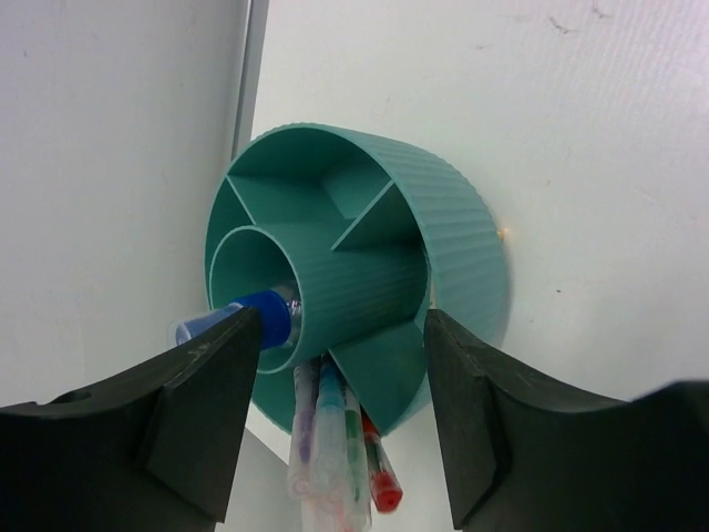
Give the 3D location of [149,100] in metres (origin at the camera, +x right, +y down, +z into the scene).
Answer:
(-0.172, -0.142, 0.354)

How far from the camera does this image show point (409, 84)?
0.25 m

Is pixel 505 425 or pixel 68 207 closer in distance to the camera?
pixel 505 425

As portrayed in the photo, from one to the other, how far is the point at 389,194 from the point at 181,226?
30.4 centimetres

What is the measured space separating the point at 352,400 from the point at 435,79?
18.0 centimetres

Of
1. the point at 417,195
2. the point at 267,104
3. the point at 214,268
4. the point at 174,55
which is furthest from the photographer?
the point at 174,55

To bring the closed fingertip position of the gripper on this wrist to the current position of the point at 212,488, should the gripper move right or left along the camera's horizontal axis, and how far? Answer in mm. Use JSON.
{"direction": "left", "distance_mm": 29}

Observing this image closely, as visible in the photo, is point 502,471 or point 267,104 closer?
point 502,471

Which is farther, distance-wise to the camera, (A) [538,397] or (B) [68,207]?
(B) [68,207]

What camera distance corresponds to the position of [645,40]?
7.13 inches

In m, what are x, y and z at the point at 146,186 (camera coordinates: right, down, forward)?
(-0.186, -0.075, 0.379)

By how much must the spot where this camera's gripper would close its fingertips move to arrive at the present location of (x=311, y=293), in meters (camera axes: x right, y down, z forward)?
(-0.011, -0.008, 0.013)

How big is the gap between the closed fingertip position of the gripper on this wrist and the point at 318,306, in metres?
0.02

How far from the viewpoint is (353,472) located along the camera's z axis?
14.3cm

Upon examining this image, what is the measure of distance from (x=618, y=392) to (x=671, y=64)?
146 mm

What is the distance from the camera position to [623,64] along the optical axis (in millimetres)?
187

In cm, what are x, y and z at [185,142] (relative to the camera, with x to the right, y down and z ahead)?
(-15.6, -11.8, 39.1)

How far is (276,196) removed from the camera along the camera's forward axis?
0.23 m

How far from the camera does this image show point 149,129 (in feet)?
1.19

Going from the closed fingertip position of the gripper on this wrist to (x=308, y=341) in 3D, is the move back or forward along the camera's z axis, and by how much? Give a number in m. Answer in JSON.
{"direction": "forward", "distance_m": 0.019}

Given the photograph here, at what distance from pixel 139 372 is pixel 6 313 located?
1.090 ft

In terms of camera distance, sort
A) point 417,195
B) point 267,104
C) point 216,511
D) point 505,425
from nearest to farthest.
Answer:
point 505,425 → point 216,511 → point 417,195 → point 267,104

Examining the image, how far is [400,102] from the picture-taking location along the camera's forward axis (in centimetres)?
25.8

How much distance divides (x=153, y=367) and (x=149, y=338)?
38.3 cm

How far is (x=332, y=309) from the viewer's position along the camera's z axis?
0.569 ft

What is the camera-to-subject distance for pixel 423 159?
0.20 m

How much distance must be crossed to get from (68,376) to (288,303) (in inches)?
12.99
